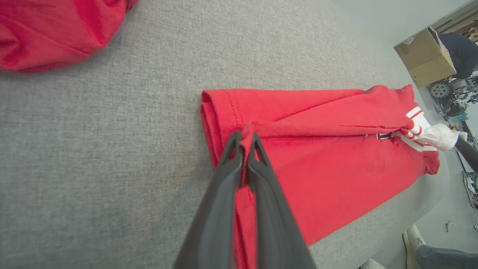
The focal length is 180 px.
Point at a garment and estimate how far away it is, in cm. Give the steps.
Position in the image: (342, 169)
Edges: (318, 91), (322, 237)
Span in pixels = sqrt((322 - 318)^2 + (237 - 91)^2) = 146 px
True span ≈ 14.4 cm
Distance = focal length * true span / span in pixels = 180 * 14.4 / 146 = 17.8 cm
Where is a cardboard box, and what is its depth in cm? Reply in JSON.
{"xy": [424, 54], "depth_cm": 88.6}
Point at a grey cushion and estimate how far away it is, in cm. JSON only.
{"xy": [106, 167], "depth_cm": 9.3}
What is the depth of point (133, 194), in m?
0.10
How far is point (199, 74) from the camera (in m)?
0.14
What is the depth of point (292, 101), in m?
0.17
